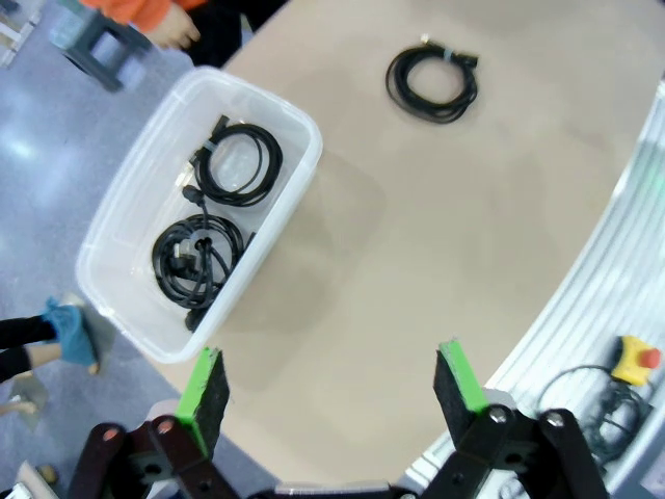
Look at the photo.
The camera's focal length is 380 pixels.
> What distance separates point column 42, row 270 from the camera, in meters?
1.592 meters
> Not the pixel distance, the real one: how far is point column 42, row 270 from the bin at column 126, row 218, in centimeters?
169.9 centimeters
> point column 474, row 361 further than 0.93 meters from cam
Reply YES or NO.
NO
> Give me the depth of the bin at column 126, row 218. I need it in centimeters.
46.3 centimeters
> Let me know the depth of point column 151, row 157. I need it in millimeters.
442 millimeters
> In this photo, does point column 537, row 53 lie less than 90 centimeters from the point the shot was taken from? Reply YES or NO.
YES
